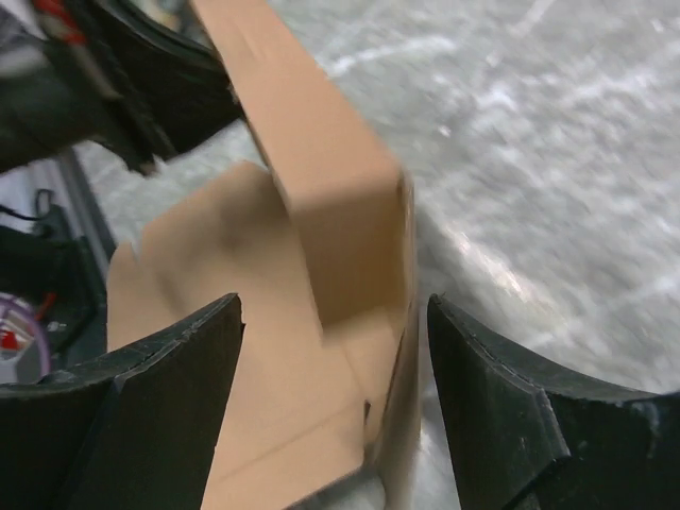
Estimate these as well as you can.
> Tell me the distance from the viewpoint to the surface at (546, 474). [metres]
Around 0.061 m.
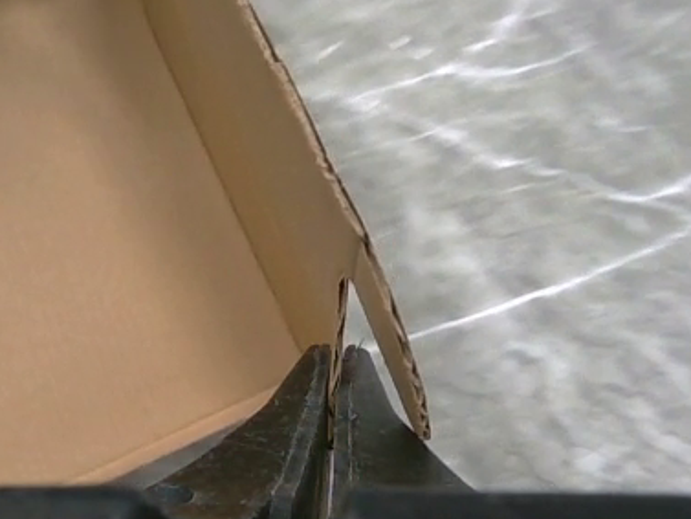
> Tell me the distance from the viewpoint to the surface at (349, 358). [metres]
Around 0.134 m.
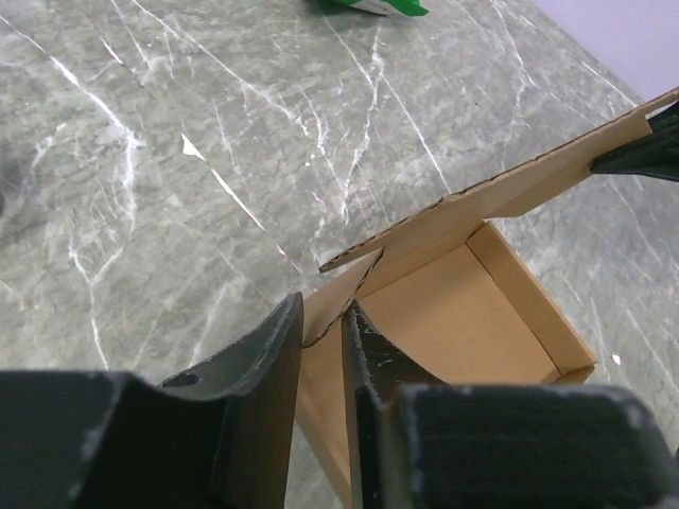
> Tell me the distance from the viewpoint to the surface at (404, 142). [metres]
Around 0.387 m.
